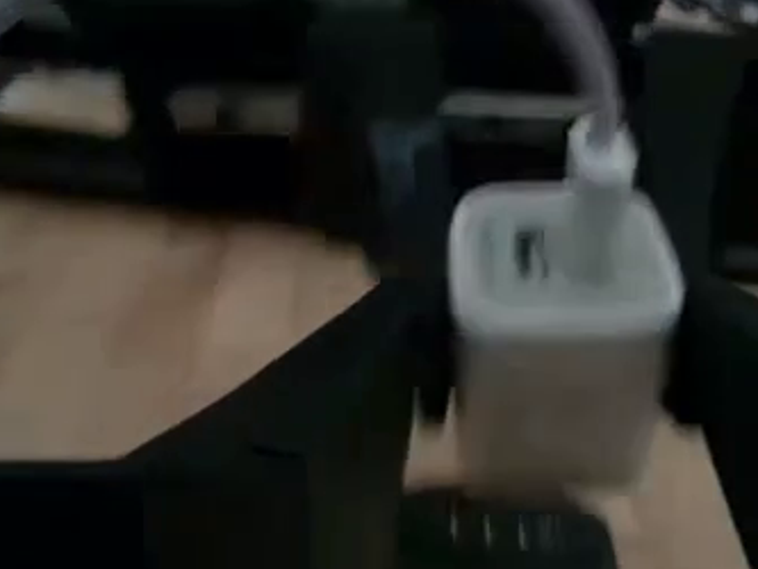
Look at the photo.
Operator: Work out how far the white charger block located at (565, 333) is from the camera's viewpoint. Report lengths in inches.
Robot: About 3.8 in
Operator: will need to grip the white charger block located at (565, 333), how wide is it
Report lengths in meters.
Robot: About 0.028 m
